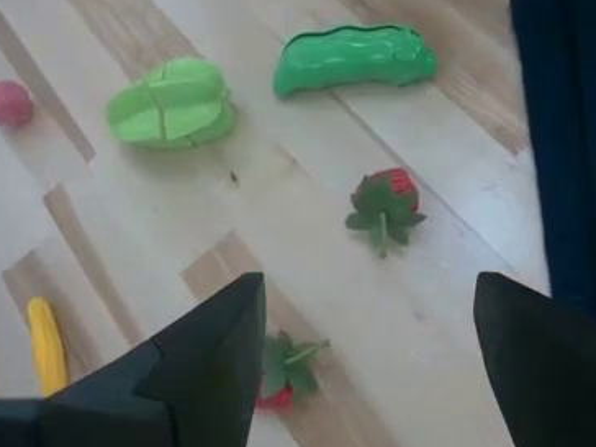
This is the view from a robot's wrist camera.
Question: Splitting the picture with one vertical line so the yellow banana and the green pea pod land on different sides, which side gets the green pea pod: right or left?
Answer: Right.

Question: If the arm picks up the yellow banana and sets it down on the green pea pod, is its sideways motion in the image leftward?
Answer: No.

